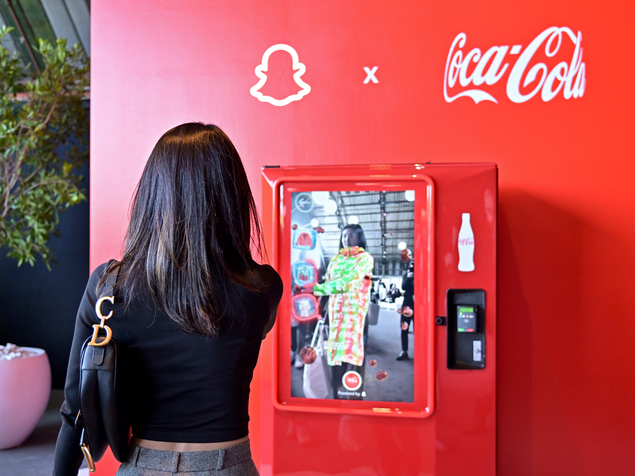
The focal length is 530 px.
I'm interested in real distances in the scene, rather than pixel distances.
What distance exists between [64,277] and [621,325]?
4.45 m

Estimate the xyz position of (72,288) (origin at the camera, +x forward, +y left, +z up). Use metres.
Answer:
(4.87, 2.23, -0.46)

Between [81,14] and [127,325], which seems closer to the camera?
[127,325]

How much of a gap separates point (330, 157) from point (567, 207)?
4.01 ft

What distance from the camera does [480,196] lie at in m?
2.13

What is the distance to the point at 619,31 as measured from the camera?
257 centimetres

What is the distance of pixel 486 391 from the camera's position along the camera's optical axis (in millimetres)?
2134

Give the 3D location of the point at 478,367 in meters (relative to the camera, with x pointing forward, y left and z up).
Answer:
(2.14, -0.65, -0.52)

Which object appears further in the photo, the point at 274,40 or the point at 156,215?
the point at 274,40

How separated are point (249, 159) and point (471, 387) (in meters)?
1.65

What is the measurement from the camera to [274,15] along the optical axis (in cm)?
289

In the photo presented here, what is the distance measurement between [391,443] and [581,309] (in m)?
1.19

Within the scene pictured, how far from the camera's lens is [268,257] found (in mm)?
2571

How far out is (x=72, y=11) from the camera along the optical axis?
4.34 m

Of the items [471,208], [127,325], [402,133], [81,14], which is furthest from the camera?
[81,14]

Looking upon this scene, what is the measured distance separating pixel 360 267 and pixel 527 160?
1.11 m

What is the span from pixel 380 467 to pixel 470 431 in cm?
40

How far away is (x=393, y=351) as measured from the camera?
7.20 feet

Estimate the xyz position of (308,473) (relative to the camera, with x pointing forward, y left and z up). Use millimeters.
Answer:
(2241, 38, -994)

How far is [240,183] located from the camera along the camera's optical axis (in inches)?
41.7

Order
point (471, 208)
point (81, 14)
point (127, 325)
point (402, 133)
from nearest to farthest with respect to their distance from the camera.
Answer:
point (127, 325), point (471, 208), point (402, 133), point (81, 14)

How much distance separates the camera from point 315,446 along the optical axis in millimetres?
2241

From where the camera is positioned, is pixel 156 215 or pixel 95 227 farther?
pixel 95 227
